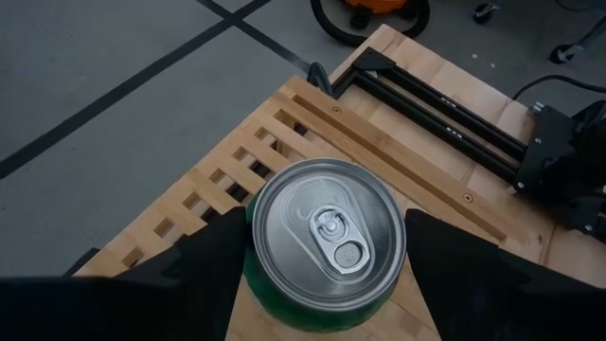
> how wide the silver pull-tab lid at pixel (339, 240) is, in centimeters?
1.5 cm
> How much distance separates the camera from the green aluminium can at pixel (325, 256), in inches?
4.0 in
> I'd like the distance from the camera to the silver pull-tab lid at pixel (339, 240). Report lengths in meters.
0.103 m
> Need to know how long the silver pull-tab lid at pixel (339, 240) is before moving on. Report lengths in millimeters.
25 mm
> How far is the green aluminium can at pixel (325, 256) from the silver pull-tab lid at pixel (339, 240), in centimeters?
0.7 cm
